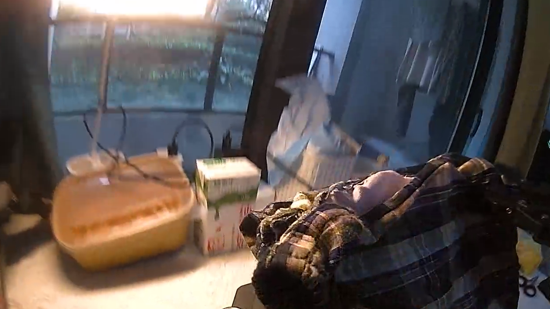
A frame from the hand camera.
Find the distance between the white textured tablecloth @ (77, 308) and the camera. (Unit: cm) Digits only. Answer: 18.7
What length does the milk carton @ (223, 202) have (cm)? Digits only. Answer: 11.9
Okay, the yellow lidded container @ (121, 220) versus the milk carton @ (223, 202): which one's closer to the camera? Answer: yellow lidded container
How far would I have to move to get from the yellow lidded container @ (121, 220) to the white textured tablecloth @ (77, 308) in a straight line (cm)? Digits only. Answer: 10.8
